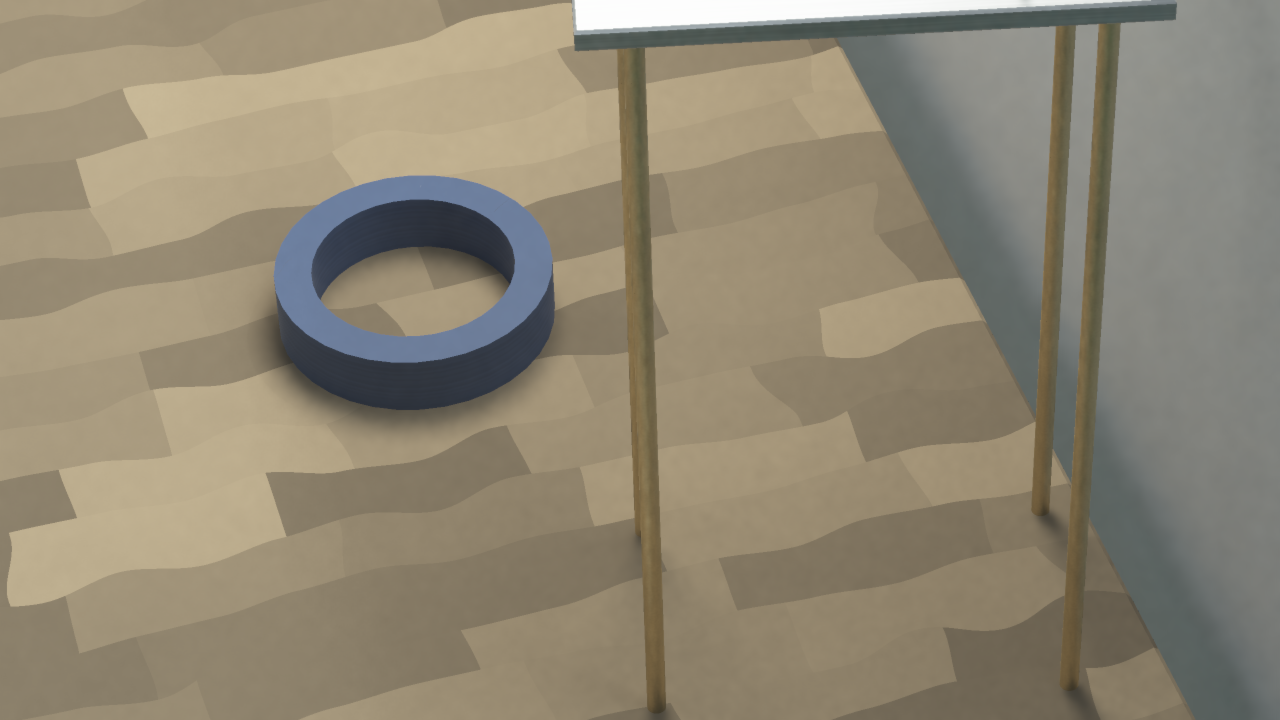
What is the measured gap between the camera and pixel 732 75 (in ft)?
5.70

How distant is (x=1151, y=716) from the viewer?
4.869 ft

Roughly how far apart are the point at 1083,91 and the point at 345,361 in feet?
0.94

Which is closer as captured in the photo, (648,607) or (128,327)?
(648,607)

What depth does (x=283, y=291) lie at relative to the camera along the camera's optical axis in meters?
1.62

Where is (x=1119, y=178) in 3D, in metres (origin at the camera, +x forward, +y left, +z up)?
(1.518, -0.167, 0.063)

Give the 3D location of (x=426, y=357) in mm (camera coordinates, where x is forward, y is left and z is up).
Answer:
(1588, 78, 1)

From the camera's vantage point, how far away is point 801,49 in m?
1.75

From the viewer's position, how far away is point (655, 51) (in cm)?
175.0

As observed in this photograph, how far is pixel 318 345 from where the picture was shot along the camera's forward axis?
1.60 meters

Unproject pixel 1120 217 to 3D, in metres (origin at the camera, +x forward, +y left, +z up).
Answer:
(1.526, -0.168, 0.050)

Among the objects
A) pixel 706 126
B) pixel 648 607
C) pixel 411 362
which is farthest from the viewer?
pixel 706 126

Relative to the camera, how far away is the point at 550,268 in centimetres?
162.1

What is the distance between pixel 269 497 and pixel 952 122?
1.061ft

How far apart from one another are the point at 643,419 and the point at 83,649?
9.67 inches

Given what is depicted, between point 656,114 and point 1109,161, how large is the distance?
0.42m

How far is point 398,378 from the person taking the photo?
1592 millimetres

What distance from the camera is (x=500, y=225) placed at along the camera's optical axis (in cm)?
163.9

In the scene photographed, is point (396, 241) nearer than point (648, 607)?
No

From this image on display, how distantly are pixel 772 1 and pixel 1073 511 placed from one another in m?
0.24

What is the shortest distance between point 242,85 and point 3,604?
0.29 m

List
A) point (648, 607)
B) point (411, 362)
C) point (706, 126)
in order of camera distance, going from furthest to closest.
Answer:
point (706, 126) > point (411, 362) > point (648, 607)
